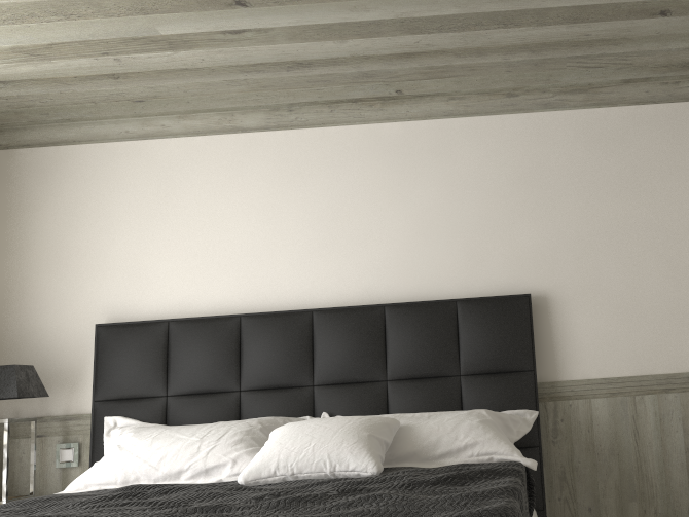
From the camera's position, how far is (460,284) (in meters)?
5.04

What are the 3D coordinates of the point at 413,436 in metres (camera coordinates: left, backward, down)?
(-0.33, -4.30, 0.84)

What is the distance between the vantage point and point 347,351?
497cm

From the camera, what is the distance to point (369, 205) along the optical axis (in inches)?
205

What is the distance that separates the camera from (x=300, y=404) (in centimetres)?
499

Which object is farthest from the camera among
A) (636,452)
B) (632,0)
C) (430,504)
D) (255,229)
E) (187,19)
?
(255,229)

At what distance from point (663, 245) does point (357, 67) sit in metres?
1.94

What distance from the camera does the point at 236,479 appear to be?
4.42m

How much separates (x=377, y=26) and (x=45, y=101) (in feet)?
6.56

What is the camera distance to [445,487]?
10.6 ft

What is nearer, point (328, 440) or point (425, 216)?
point (328, 440)

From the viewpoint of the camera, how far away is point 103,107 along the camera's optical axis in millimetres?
5268

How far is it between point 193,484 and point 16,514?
68 cm

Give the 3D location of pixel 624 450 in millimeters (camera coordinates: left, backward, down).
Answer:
(-1504, -4718, 1051)

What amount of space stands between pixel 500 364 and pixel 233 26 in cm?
217

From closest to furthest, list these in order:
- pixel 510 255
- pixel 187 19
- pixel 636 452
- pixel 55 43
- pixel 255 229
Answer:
pixel 187 19 → pixel 55 43 → pixel 636 452 → pixel 510 255 → pixel 255 229

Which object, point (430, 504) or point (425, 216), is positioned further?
point (425, 216)

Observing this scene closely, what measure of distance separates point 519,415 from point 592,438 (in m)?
0.46

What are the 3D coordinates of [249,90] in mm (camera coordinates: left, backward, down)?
(497, -5008, -903)

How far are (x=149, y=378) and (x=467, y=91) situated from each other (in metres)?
2.34

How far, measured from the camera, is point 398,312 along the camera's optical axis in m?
4.98

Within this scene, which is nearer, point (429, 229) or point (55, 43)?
point (55, 43)

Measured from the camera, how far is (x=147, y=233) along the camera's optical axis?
546 centimetres
